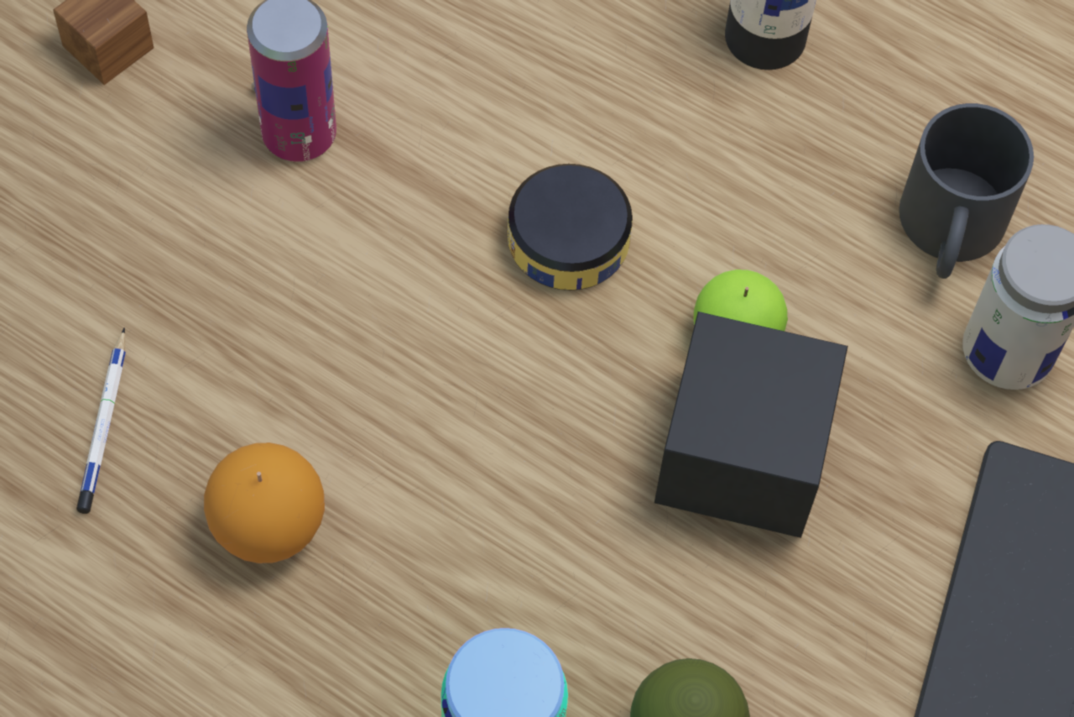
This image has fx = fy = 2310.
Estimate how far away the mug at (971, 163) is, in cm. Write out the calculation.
Real size ≈ 11.1 cm
Edge pixels: (933, 256), (995, 108)
Apparent size = √((995 - 933)² + (256 - 108)²) = 160 px
Depth = focal length × real size / apparent size = 2310 × 11.1 / 160 = 160.3 cm
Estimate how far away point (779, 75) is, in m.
1.672
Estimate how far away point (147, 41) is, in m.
1.652
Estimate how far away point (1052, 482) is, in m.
1.519
